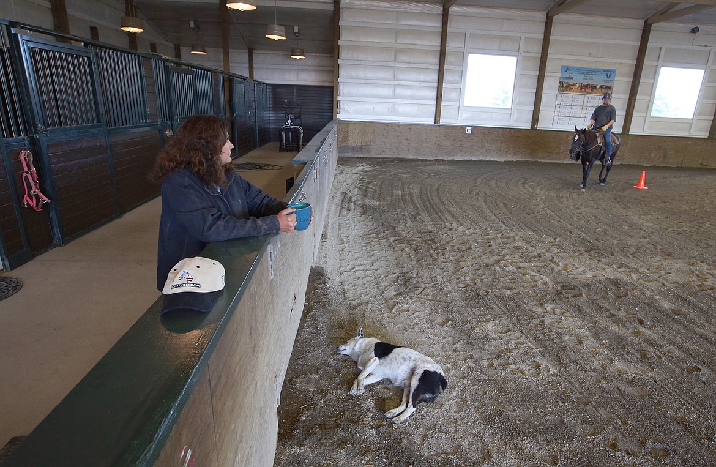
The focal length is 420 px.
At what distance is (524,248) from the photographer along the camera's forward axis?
17.7ft

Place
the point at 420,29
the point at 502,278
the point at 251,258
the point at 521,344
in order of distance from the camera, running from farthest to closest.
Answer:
the point at 420,29 > the point at 502,278 > the point at 521,344 > the point at 251,258

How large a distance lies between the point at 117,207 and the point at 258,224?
4706 mm

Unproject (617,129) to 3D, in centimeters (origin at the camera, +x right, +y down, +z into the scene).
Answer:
(880, -352, 1423)

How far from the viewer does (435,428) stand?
248 centimetres

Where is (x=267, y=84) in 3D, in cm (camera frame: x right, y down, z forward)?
(-358, -590, 1666)

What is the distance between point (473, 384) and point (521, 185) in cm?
759

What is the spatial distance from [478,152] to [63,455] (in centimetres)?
1425

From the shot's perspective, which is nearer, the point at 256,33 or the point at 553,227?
the point at 553,227

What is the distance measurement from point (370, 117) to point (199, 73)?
5.77 meters

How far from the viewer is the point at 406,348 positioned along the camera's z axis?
2.92 m

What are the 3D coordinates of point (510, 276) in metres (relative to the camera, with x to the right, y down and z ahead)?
(1.66, 0.47, 4.55)

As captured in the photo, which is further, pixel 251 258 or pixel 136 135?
pixel 136 135

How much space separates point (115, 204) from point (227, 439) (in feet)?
17.5

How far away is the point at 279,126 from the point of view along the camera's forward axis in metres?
17.3

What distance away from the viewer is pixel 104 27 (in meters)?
12.1

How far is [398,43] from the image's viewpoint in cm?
1305

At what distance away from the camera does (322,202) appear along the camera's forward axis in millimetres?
5957

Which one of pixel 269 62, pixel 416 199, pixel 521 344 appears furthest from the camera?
pixel 269 62

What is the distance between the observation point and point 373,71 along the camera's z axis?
1328cm

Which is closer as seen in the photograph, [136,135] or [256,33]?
[136,135]

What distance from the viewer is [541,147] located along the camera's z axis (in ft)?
45.6

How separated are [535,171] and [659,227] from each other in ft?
18.8
